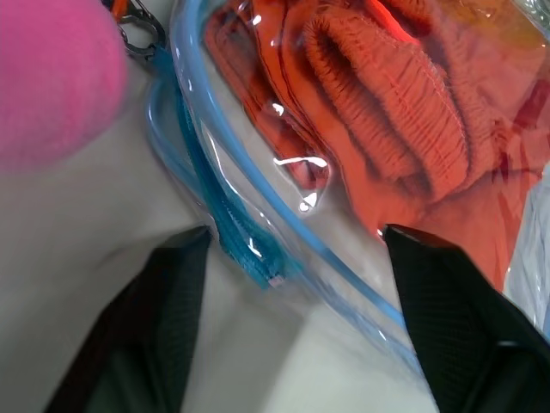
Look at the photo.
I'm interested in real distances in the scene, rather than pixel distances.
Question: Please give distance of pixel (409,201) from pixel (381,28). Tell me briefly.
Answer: From pixel (409,201) to pixel (381,28) it is 6.2 centimetres.

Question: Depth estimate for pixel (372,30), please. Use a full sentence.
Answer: Seen from the camera, pixel (372,30) lies at a depth of 11.1 centimetres.

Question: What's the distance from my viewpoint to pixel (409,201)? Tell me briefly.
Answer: The distance from the camera to pixel (409,201) is 12.9 centimetres.

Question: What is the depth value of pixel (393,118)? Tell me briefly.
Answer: The camera is separated from pixel (393,118) by 11.5 centimetres.

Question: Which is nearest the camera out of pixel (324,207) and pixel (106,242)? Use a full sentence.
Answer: In the comparison between pixel (324,207) and pixel (106,242), the closer to the camera is pixel (106,242).

